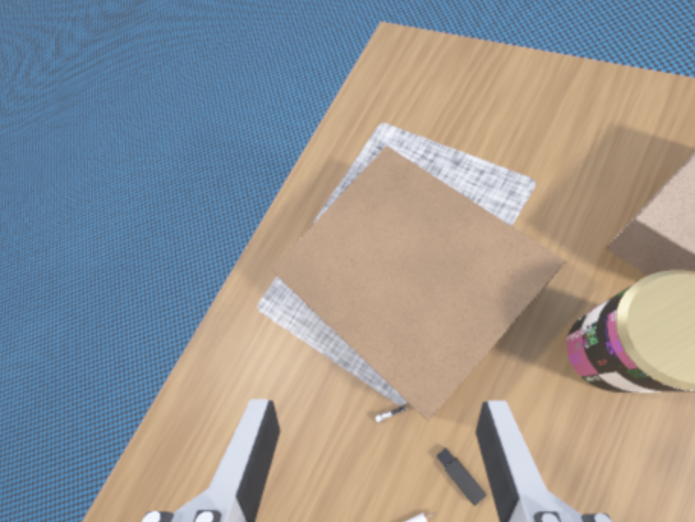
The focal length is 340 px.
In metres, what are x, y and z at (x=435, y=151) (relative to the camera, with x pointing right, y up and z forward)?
(0.107, 0.124, 0.406)

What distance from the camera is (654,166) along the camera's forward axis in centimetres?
32.4

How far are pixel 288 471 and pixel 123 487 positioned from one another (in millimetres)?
192

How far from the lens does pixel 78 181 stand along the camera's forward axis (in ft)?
6.163

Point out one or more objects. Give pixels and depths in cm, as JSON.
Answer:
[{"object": "plug", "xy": [461, 477], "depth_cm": 26.6}, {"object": "bolt", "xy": [388, 414], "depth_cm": 30.7}, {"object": "can", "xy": [666, 337], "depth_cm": 18.0}, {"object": "box", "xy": [415, 277], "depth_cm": 29.4}]

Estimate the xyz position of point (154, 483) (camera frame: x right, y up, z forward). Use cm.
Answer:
(-20.3, -23.9, 35.9)

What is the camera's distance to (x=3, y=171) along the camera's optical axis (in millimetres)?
2090

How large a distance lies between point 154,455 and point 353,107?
0.474 metres

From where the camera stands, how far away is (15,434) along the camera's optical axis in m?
1.428

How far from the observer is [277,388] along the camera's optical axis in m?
0.357

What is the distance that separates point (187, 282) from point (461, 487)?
139.8cm

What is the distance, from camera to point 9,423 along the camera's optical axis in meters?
1.456

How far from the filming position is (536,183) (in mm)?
355

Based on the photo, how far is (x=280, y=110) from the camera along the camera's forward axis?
1.649 meters

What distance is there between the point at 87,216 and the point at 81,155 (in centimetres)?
38.4
